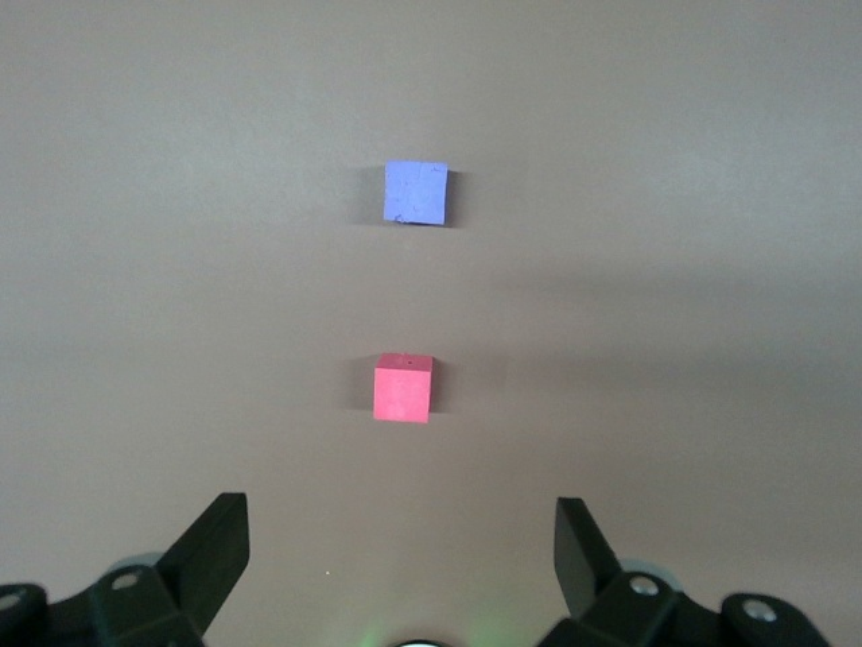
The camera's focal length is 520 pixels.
The vertical direction in the image that takes the gripper toward the purple-blue block at (414, 182) is up.
Along the image's vertical axis, the red-pink block at (402, 376) is displaced from the purple-blue block at (414, 182) in this direction: down.
With respect to the red-pink block at (402, 376), the fingertips show up on the right side of the frame.
